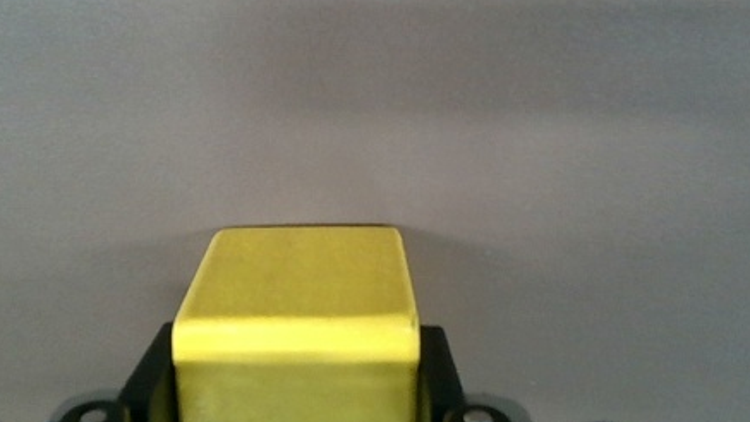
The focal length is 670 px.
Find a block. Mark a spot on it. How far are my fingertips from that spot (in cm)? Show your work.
Where the fingertips would meet: at (307, 362), depth ≈ 16.4 cm
Block: at (296, 395), depth ≈ 13.4 cm
Ahead = object depth − fingertip depth = 13.4 − 16.4 = -3.0 cm
Right of the fingertips ≈ 0.0 cm
Down from the fingertips ≈ -0.4 cm
Distance = √(ahead² + right² + down²) = √((-3.0)² + 0.0² + (-0.4)²) = 3.0 cm
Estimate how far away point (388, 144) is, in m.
0.173
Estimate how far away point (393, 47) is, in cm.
16.7
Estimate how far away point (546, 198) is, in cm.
17.7
